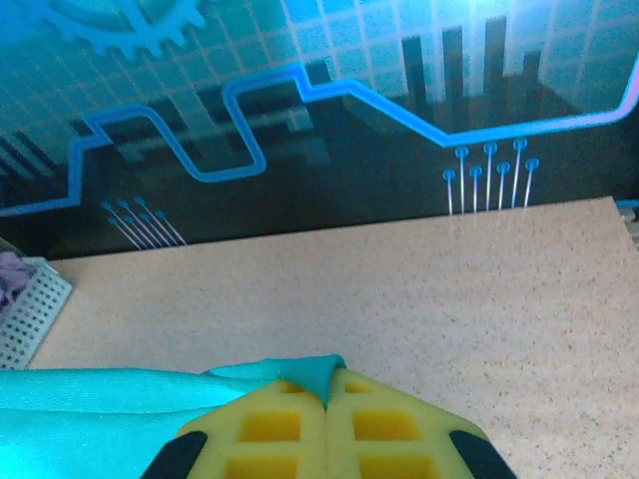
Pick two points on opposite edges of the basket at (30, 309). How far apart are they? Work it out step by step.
Actual size ~ 8.5 cm
Edge pixels: (8, 308), (52, 325)
Size in pixels = sqrt((52 - 8)**2 + (325 - 308)**2) = 47 px
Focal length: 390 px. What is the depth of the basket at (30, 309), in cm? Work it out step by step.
Distance from the camera = focal length * actual size / size in pixels = 390 * 8.5 / 47 = 70.5 cm
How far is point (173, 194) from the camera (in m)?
0.66
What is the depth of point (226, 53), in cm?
45.6
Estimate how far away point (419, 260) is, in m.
0.59
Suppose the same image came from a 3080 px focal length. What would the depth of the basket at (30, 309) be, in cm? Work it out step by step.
Distance from the camera = focal length * actual size / size in pixels = 3080 * 8.5 / 47 = 557.0 cm
